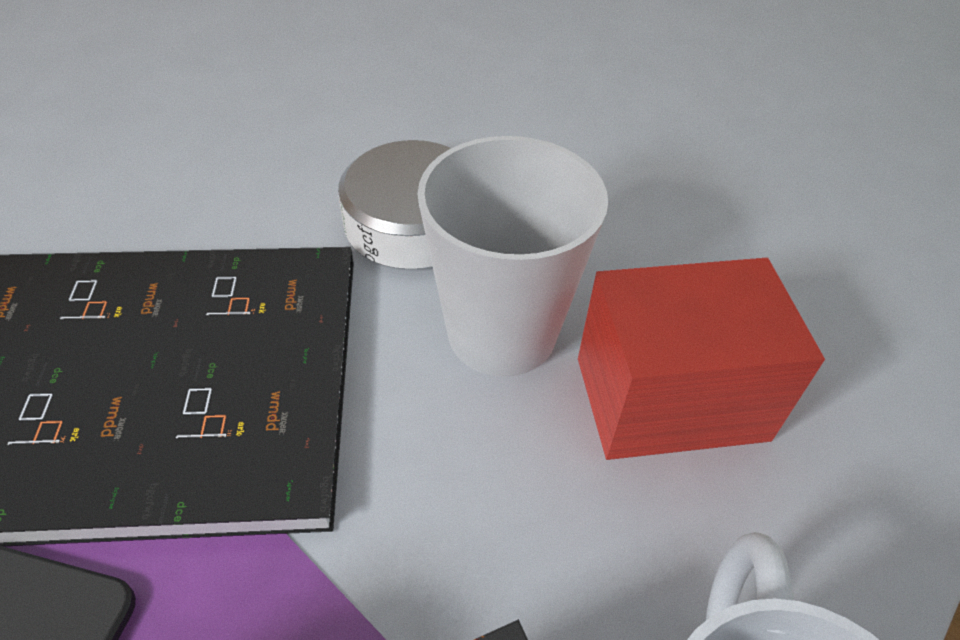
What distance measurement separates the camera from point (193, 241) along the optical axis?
42.8 centimetres

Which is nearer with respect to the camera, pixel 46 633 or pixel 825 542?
pixel 46 633

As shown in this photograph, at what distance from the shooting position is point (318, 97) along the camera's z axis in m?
0.529

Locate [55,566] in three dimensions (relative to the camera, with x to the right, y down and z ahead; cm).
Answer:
(-17.2, 10.0, 29.0)

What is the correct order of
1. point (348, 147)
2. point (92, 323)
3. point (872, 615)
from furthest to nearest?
point (348, 147) > point (92, 323) > point (872, 615)

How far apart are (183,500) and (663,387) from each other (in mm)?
208

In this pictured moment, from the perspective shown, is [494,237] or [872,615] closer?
[872,615]

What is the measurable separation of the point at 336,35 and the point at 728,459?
1.493 ft

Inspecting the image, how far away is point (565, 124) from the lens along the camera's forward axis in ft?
1.691

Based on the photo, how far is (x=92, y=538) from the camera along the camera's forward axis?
30.6cm

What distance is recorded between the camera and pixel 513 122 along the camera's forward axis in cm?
51.5

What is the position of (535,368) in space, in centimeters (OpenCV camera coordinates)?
(2.9, 2.5, 37.3)

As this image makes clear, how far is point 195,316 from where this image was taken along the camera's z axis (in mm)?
370

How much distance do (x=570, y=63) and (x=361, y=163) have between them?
0.761 ft

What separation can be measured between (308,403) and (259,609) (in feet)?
0.300

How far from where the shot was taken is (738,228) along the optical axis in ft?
1.469

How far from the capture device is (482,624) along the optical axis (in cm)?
28.9

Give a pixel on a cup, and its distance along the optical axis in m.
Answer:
[509,216], 0.368 m
